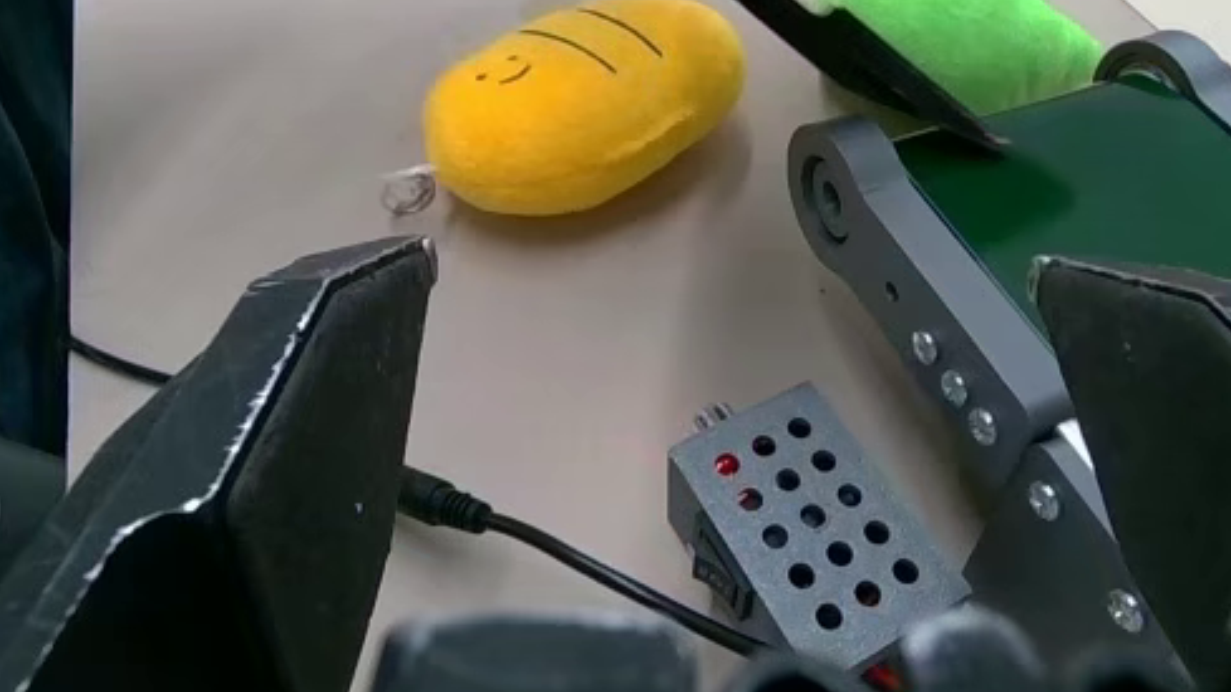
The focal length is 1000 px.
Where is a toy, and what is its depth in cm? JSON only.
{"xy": [562, 114], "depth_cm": 28.9}
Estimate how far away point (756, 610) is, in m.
0.210
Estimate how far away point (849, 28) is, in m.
0.259
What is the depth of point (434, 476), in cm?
25.6
